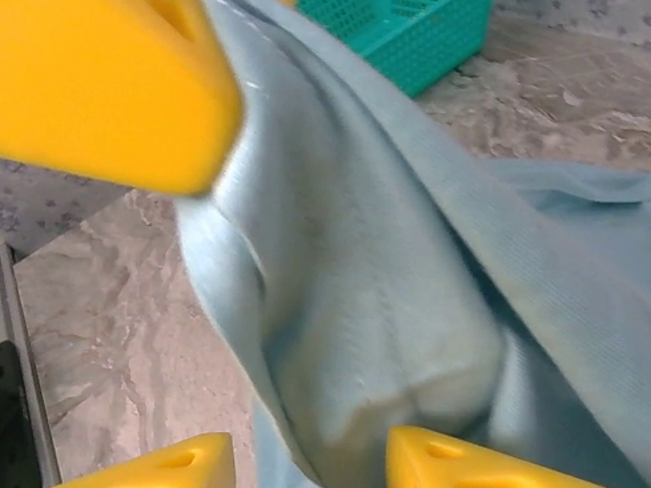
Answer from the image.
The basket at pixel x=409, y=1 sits 743 mm from the camera.
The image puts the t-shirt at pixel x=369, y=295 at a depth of 84 mm.
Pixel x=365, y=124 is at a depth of 77 mm.
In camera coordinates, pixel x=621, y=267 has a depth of 373 mm.
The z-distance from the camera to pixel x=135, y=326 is 503 mm.
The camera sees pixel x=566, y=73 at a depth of 581 mm.
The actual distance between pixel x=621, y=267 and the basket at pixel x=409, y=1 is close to 522 mm.
